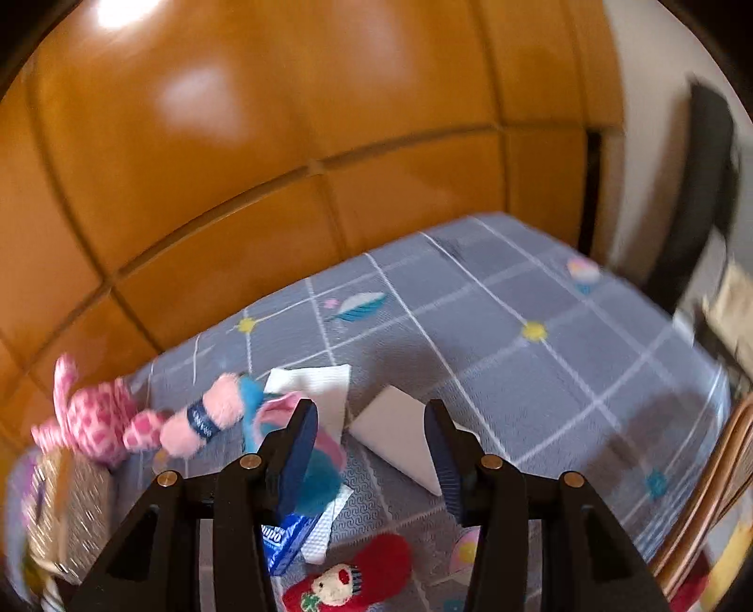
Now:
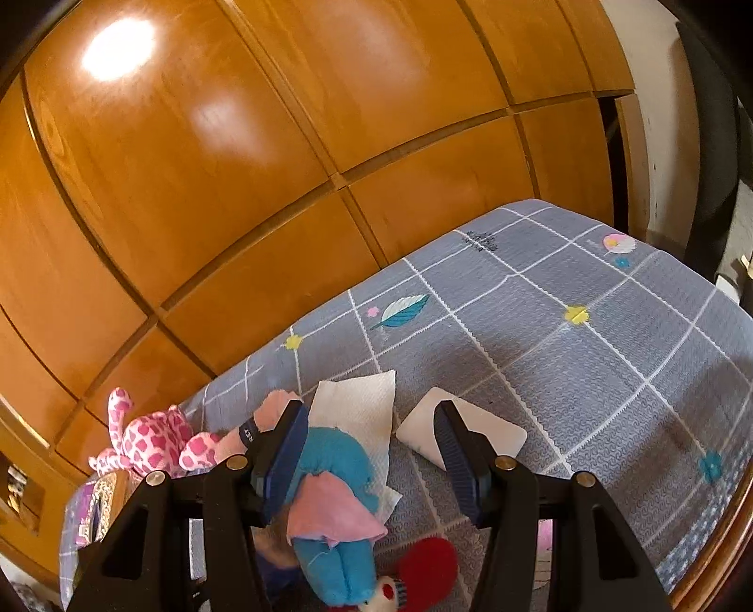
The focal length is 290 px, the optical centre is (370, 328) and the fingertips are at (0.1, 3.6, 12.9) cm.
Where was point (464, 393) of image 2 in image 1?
[419, 395]
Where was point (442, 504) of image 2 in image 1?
[394, 501]
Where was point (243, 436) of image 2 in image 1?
[191, 418]
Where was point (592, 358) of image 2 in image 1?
[547, 374]
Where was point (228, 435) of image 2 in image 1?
[175, 416]
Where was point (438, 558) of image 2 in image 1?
[393, 554]
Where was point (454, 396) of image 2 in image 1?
[411, 396]
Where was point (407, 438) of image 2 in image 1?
[361, 434]
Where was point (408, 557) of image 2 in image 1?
[364, 552]
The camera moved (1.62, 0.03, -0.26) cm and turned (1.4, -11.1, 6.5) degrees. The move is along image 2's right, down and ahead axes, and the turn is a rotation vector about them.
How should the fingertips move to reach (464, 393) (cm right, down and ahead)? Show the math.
In image 1: (419, 395)
Lens distortion: too large to triangulate
Depth by eye ~ 25.2 cm
Right of the camera ~ 8.7 cm
Down from the camera ~ 6.0 cm
Offset = (right, down, depth) - fingertips = (8.7, 6.0, 25.2) - (0.1, 3.6, 12.9) = (8.6, 2.4, 12.3) cm
Between the fingers? no
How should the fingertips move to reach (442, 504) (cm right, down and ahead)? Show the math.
In image 1: (394, 501)
Lens distortion: too large to triangulate
Depth by eye ~ 18.8 cm
Right of the camera ~ 5.5 cm
Down from the camera ~ 13.5 cm
Offset = (right, down, depth) - fingertips = (5.5, 13.5, 18.8) - (0.1, 3.6, 12.9) = (5.4, 9.9, 5.9) cm
Between the fingers? no
